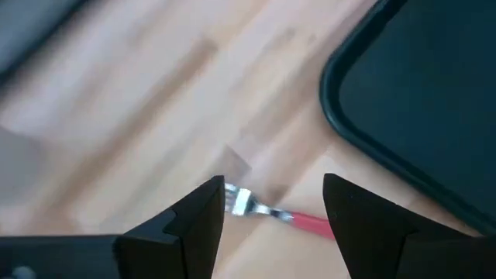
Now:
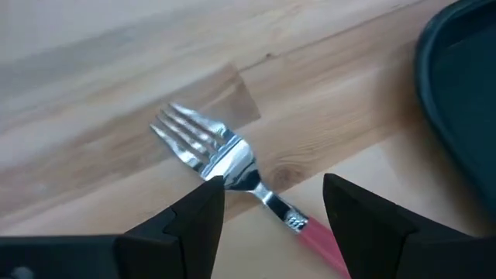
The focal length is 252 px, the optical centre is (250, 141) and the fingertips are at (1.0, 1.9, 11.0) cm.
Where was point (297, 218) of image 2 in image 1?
[288, 215]
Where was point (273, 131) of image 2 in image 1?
[260, 172]
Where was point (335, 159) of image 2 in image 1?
[302, 172]
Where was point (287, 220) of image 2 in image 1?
[283, 218]
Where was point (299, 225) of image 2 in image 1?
[290, 218]
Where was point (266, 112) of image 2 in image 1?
[254, 163]
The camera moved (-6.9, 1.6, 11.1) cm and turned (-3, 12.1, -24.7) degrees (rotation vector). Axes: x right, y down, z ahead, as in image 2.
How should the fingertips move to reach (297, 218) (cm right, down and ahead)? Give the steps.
Match in image 1: (288, 215)
Lens distortion: small
Without the rotation = (288, 215) rotated by (3, -12.1, 24.7) degrees = (205, 199)
Shift in x = 205 - 297 = -92 px
Pixels from centre = 205 - 250 = -45 px
Depth = (focal length * move right - pixels from centre * move ahead) / shift = (252 * (-6.9) - (-45) * 11.1) / (-92) = (-1738.8 - (-499.5)) / (-92) = -1239.3 / (-92) = 13.5 cm
Right of the camera = (x - centre x) * depth / focal length = (297 - 250) * 13.5 / 252 = 2.5 cm
Down from the camera = (y - centre y) * depth / focal length = (218 - 141) * 13.5 / 252 = 4.1 cm
From the fingertips = (right, down, depth) - fingertips = (2.5, 4.1, 13.5) - (1.0, 1.9, 11.0) = (1.5, 2.2, 2.5) cm
Is that point where the fingertips would close? no
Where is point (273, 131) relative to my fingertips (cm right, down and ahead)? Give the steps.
Match in image 1: (260, 172)
Lens distortion: small
Without the rotation = (260, 172) rotated by (3, -12.1, 24.7) degrees = (197, 149)
Shift in x = 197 - 273 = -76 px
Pixels from centre = 197 - 250 = -53 px
Depth = (focal length * move right - pixels from centre * move ahead) / shift = (252 * (-6.9) - (-53) * 11.1) / (-76) = (-1738.8 - (-588.3)) / (-76) = -1150.5 / (-76) = 15.1 cm
Right of the camera = (x - centre x) * depth / focal length = (273 - 250) * 15.1 / 252 = 1.4 cm
Down from the camera = (y - centre y) * depth / focal length = (131 - 141) * 15.1 / 252 = -0.6 cm
From the fingertips = (right, down, depth) - fingertips = (1.4, -0.6, 15.1) - (1.0, 1.9, 11.0) = (0.4, -2.5, 4.1) cm
Is that point where the fingertips would close? no
